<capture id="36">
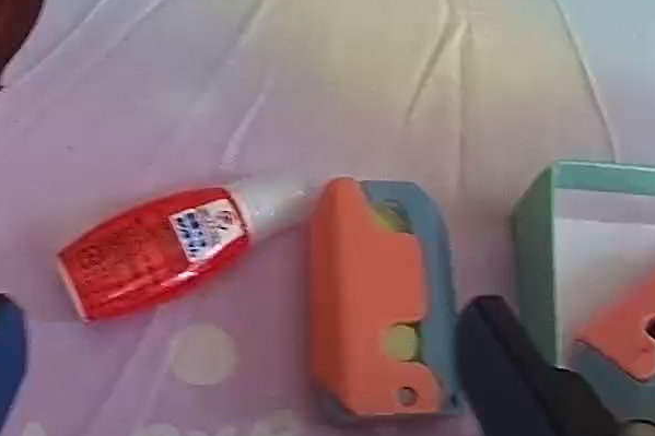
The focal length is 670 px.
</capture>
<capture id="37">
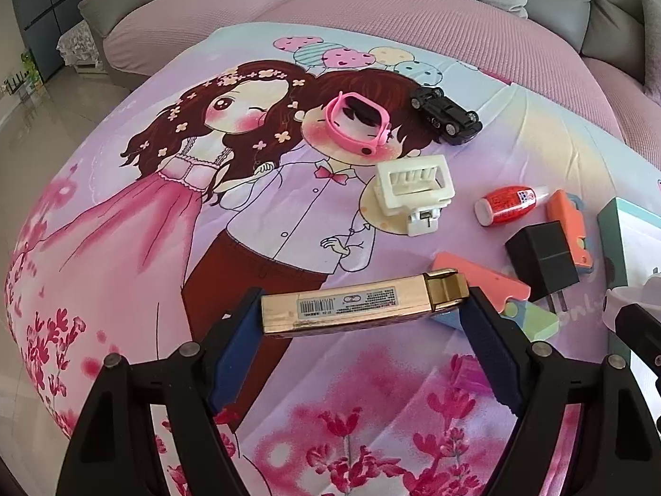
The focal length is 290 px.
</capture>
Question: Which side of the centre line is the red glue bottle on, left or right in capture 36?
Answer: left

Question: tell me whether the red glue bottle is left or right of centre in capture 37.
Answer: right

